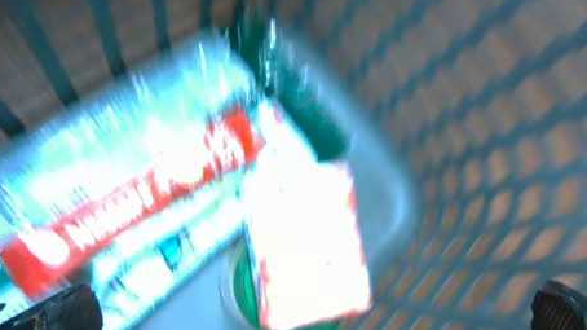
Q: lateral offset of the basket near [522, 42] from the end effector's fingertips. From here, 11.3 centimetres to the right.
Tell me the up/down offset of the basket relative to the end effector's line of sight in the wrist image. Looks like 2.8 centimetres up.
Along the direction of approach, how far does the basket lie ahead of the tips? Around 16.5 centimetres to go.
